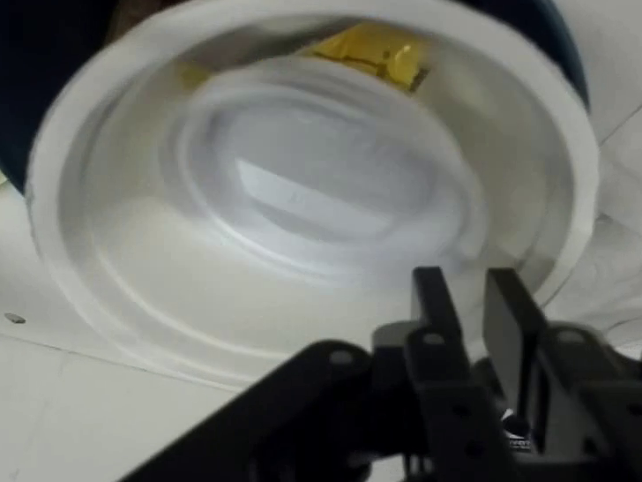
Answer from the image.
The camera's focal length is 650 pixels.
3D dist the white bowl at (153, 287) to the surface at (22, 147) ... 5.9 cm
measured depth of the white bowl at (153, 287) ... 21.8 cm
lens-to-surface at (164, 4) distance ... 21.0 cm
the surface at (33, 445) vs the surface at (57, 48) farther ... The surface at (33, 445)
depth of the surface at (368, 302) ... 23.6 cm
Euclidean distance the surface at (401, 2) to the surface at (309, 145) ... 7.4 cm
the surface at (22, 147) distance from lens ... 20.6 cm
estimated 3D distance, the surface at (33, 445) to the surface at (164, 4) ... 33.6 cm
